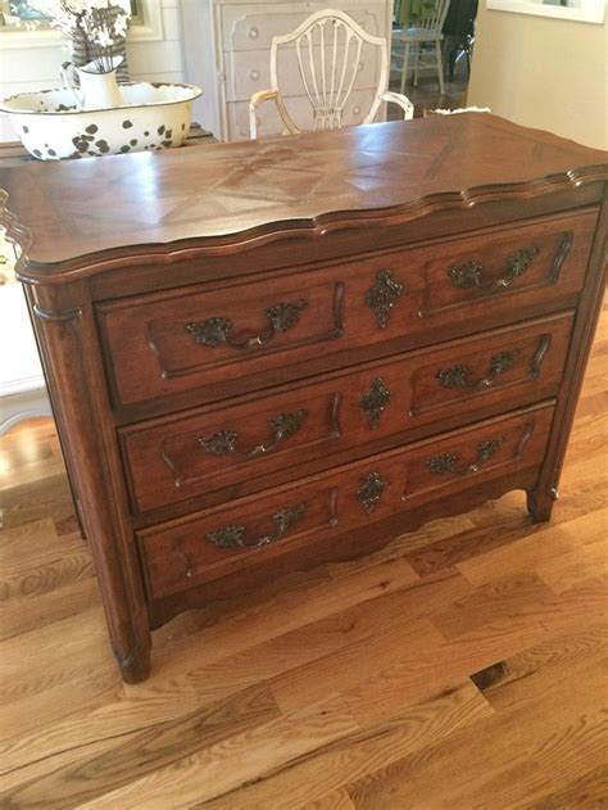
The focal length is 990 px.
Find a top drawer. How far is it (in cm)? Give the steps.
Pixel: (340, 311)
Opposite edges: (109, 361), (586, 257)
Apparent size = sqrt((586 - 109)^2 + (361 - 257)^2) = 488 px
Physical size: about 89.9 cm
Distance = focal length * physical size / apparent size = 990 * 89.9 / 488 = 182.4 cm
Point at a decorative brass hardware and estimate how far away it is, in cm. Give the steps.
Pixel: (225, 327)
Opposite edges: (194, 338), (307, 306)
Apparent size = sqrt((307 - 194)^2 + (338 - 306)^2) = 117 px
Physical size: about 20.6 cm
Distance = focal length * physical size / apparent size = 990 * 20.6 / 117 = 174.3 cm
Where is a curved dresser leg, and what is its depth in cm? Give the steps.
Pixel: (95, 464)
Opposite edges: (57, 290), (141, 679)
Apparent size = sqrt((141 - 57)^2 + (679 - 290)^2) = 398 px
Physical size: about 69.6 cm
Distance = focal length * physical size / apparent size = 990 * 69.6 / 398 = 173.1 cm
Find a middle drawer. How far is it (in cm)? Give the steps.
Pixel: (343, 412)
Opposite edges: (127, 474), (566, 351)
Apparent size = sqrt((566 - 127)^2 + (474 - 351)^2) = 456 px
Physical size: about 89.7 cm
Distance = focal length * physical size / apparent size = 990 * 89.7 / 456 = 194.7 cm
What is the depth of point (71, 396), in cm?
166.1
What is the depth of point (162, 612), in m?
2.030
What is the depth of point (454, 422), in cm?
214.7
